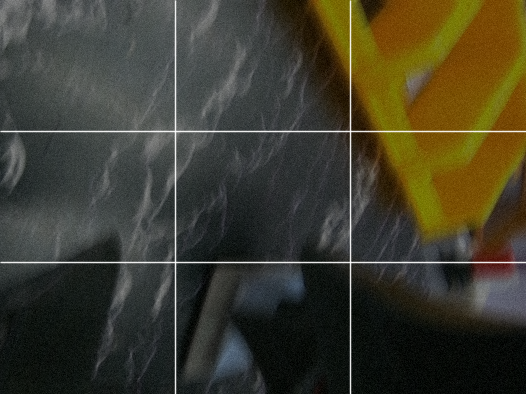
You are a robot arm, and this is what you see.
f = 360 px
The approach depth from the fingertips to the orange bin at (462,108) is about 22.2cm.
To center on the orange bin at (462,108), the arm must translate right.
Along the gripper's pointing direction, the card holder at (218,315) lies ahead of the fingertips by 3.9cm.
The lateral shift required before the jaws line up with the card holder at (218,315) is 0.8cm right.
